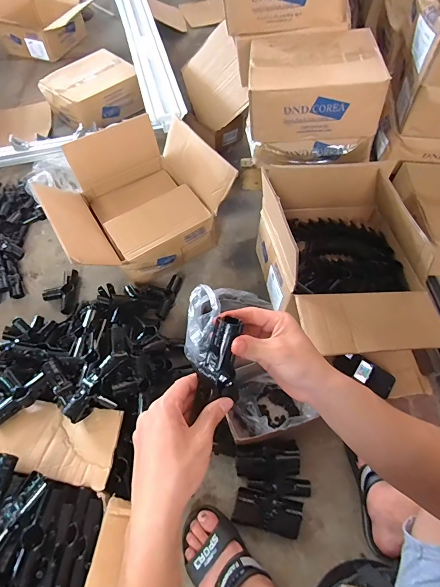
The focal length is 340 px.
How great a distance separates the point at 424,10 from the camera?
0.742m

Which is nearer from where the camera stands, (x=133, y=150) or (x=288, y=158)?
(x=288, y=158)

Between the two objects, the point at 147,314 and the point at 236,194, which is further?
the point at 236,194

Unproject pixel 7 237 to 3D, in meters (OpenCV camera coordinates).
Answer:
(-0.654, -0.173, 1.062)

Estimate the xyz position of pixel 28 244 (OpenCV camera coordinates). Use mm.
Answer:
(-603, -156, 1088)

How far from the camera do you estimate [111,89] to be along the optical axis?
51.52 inches

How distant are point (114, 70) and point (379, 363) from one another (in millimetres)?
1454

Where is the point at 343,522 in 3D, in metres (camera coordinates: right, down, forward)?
(0.248, 0.458, 0.703)

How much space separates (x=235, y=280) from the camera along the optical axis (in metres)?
1.012

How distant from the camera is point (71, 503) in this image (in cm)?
60.1

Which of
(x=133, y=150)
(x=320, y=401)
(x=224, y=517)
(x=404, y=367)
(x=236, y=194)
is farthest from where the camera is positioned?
(x=236, y=194)

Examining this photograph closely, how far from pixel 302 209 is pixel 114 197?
1.927ft

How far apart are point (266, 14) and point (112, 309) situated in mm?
914

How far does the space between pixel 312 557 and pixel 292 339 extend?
549 mm

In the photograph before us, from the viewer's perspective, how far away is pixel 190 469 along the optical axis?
32.0 centimetres

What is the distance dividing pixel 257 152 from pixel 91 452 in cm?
85.7

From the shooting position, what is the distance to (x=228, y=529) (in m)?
0.681

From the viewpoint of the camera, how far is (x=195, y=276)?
1.012 meters

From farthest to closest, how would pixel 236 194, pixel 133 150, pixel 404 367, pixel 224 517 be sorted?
pixel 236 194, pixel 133 150, pixel 404 367, pixel 224 517

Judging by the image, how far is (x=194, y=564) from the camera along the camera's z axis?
64.1cm

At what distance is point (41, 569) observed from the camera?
1.834 feet

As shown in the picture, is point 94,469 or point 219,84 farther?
point 219,84

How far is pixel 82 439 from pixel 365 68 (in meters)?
1.027
